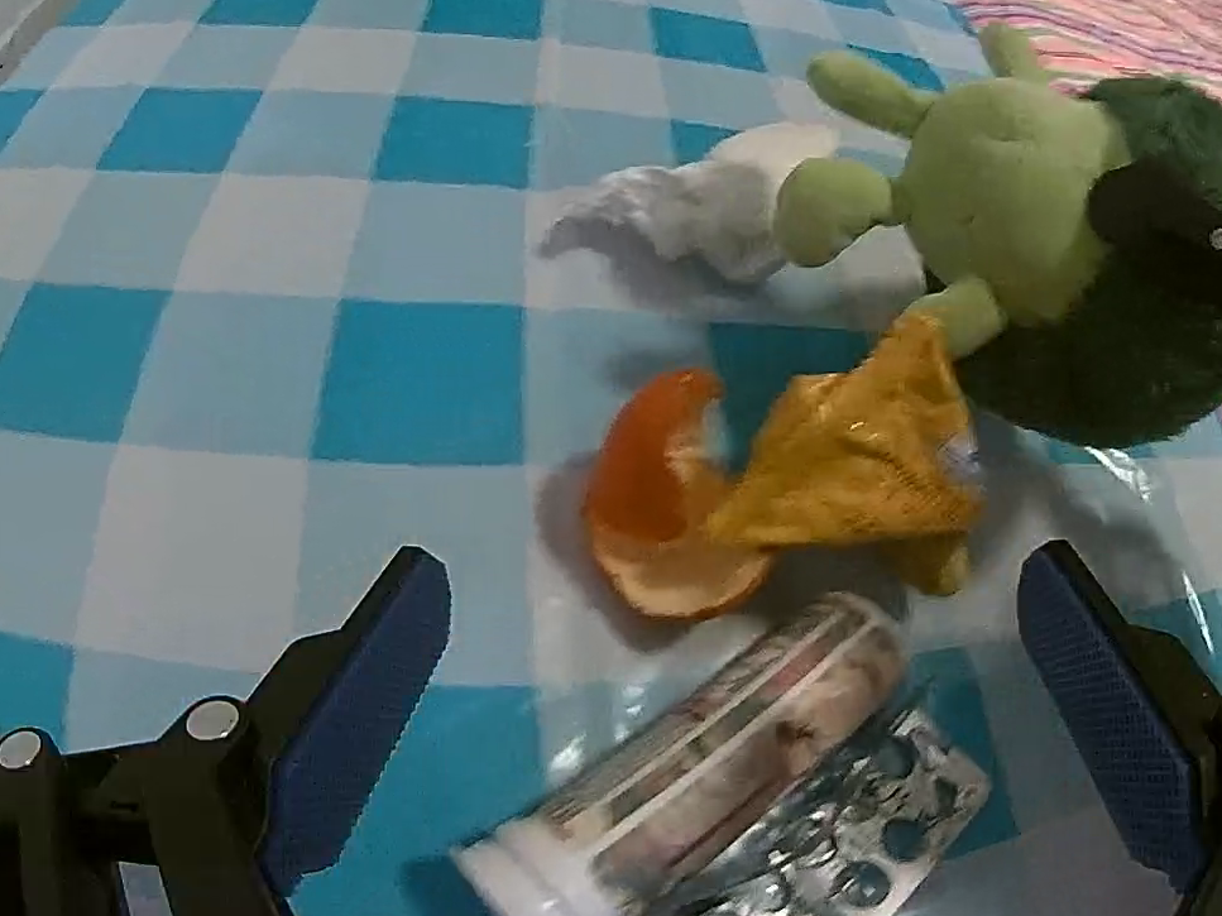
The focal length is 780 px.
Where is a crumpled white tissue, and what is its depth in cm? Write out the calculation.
Pixel: (700, 211)
Endpoints: (682, 163), (719, 279)
Span in pixels = sqrt((719 - 682)**2 + (279 - 163)**2) = 122 px
Actual span ~ 4.0 cm
Depth = focal length * actual span / span in pixels = 780 * 4.0 / 122 = 25.6 cm
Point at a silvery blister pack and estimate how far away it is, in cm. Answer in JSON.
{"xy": [827, 874], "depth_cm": 13.9}
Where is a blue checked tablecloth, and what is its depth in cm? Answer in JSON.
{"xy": [220, 154], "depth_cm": 23.0}
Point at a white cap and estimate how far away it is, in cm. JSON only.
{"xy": [538, 896], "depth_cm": 10.4}
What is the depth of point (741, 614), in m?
0.183
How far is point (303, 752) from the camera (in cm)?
6.7
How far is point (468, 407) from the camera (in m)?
0.199
